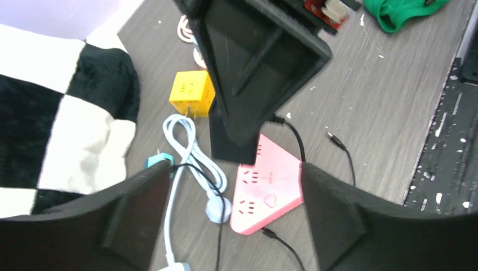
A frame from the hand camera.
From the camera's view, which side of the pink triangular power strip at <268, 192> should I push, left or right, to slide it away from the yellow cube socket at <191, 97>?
left
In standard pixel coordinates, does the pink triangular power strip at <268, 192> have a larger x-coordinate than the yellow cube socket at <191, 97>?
yes
